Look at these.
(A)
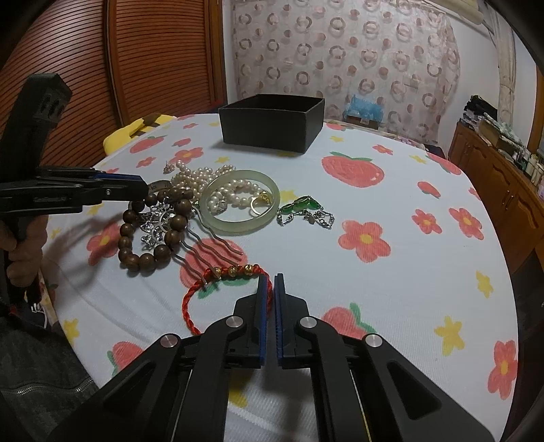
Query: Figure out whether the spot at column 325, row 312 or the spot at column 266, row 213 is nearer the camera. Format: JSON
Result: {"result": "spot at column 325, row 312"}
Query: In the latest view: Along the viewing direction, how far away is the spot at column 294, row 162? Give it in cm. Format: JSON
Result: {"result_cm": 24.5}
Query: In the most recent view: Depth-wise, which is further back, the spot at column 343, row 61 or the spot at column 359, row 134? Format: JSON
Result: {"result": "spot at column 343, row 61"}
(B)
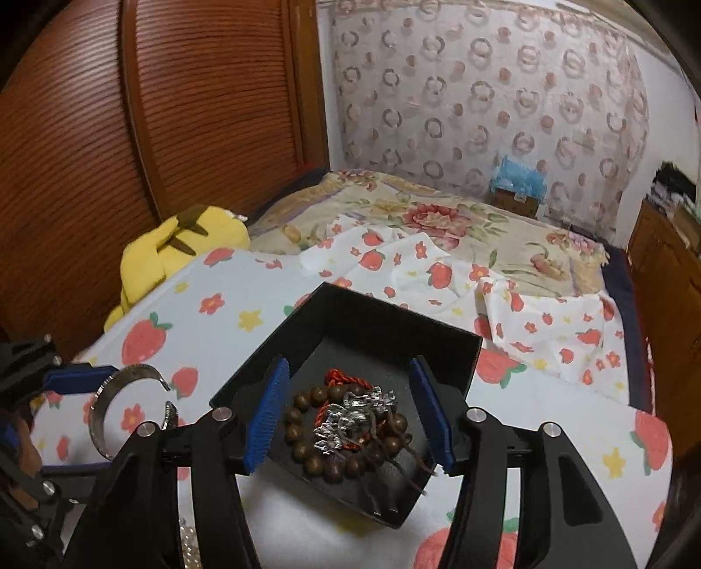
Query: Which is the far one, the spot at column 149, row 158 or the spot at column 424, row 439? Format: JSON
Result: {"result": "spot at column 149, row 158"}
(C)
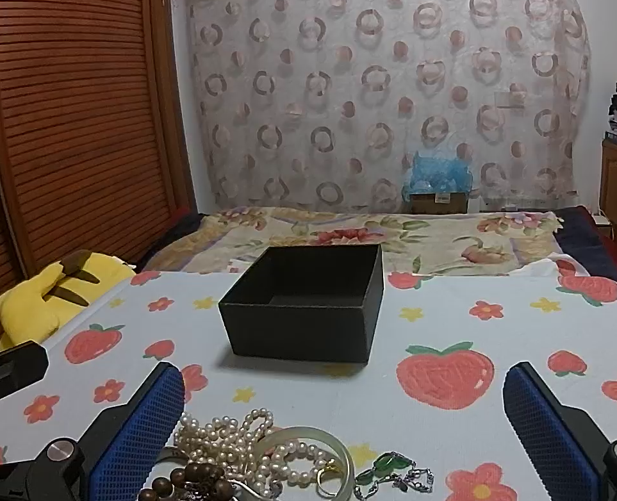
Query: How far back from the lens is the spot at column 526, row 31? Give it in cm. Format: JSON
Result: {"result_cm": 162.5}
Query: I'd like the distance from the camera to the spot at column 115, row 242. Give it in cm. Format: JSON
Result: {"result_cm": 117.8}
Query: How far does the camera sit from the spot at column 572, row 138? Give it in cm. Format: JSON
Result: {"result_cm": 175.2}
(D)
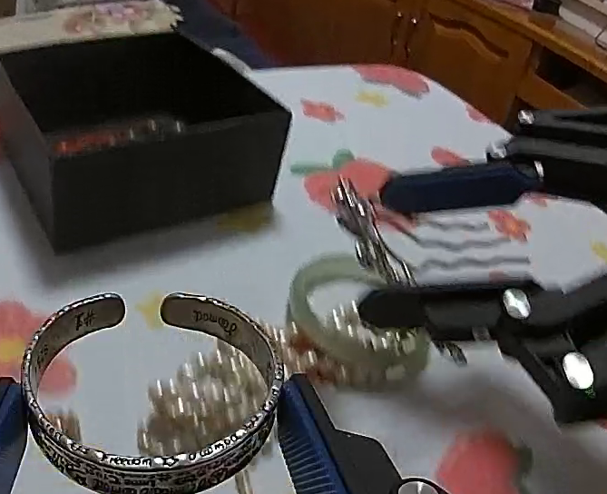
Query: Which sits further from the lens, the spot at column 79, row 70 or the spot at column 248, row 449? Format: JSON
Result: {"result": "spot at column 79, row 70"}
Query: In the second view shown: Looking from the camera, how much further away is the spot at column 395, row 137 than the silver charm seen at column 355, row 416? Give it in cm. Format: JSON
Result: {"result_cm": 156.8}
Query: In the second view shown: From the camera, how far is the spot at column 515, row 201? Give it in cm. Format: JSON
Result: {"result_cm": 134.6}
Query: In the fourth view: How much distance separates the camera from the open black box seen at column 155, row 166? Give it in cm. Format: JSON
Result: {"result_cm": 24.6}
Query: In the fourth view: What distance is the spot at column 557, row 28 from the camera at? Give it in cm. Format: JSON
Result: {"result_cm": 134.4}
